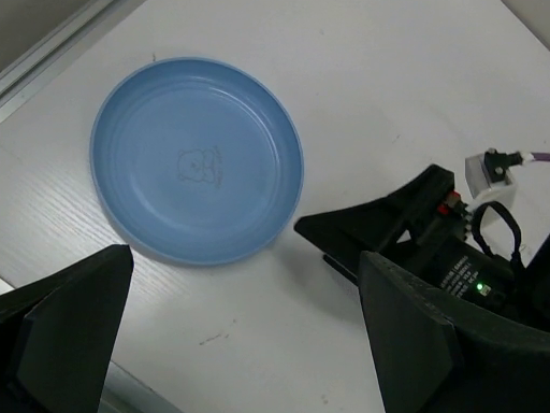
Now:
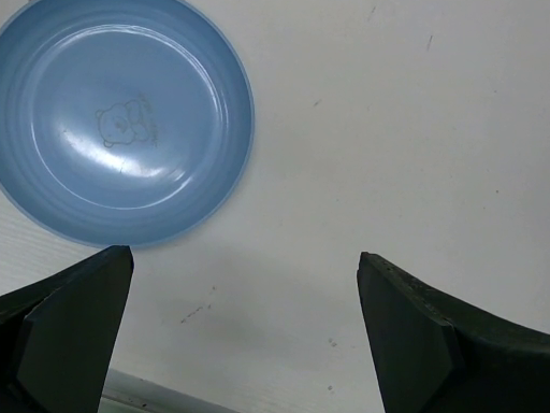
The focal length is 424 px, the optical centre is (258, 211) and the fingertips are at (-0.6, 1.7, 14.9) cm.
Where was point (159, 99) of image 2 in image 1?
[230, 154]
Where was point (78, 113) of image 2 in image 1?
[166, 148]
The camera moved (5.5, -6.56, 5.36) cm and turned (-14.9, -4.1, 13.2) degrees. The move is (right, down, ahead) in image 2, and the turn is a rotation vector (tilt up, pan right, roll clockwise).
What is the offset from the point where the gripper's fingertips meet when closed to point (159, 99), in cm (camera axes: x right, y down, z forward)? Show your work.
Match in image 1: (230, 154)
Lens distortion: small
Corrected for the turn = (230, 154) rotated by (14.9, 4.1, -13.2) degrees = (233, 41)
Parallax in x = 233 - 159 = 74 px
Pixels from centre = 233 - 258 = -25 px
Depth = (focal length × move right - pixels from centre × move ahead) / parallax = (424 × 5.5 - (-25) × 5.36) / 74 = (2332 - (-134)) / 74 = 2466 / 74 = 33.3 cm
Right of the camera = (x - centre x) × depth / focal length = (159 - 258) × 33.3 / 424 = -7.8 cm
Down from the camera = (y - centre y) × depth / focal length = (99 - 211) × 33.3 / 424 = -8.8 cm
Offset = (right, down, depth) - fingertips = (-7.8, -8.8, 33.3) - (-0.6, 1.7, 14.9) = (-7.2, -10.5, 18.4) cm
Between the fingers? no
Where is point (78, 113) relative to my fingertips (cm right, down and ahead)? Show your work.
Match in image 1: (166, 148)
Lens distortion: small
Corrected for the turn = (166, 148) rotated by (14.9, 4.1, -13.2) degrees = (166, 52)
Parallax in x = 166 - 78 = 88 px
Pixels from centre = 166 - 258 = -92 px
Depth = (focal length × move right - pixels from centre × move ahead) / parallax = (424 × 5.5 - (-92) × 5.36) / 88 = (2332 - (-493.12)) / 88 = 2825.12 / 88 = 32.1 cm
Right of the camera ≈ -13.7 cm
Down from the camera ≈ -7.5 cm
Offset = (right, down, depth) - fingertips = (-13.7, -7.5, 32.1) - (-0.6, 1.7, 14.9) = (-13.1, -9.2, 17.2) cm
Between the fingers? no
